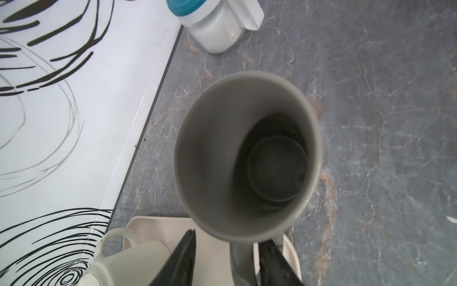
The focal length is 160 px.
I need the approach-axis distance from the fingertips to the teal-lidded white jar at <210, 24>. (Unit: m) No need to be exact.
0.18 m
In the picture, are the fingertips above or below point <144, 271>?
Above
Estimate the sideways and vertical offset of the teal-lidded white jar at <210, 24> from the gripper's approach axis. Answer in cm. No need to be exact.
Left 2 cm / up 12 cm
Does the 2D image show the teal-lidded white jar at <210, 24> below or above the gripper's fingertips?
Above
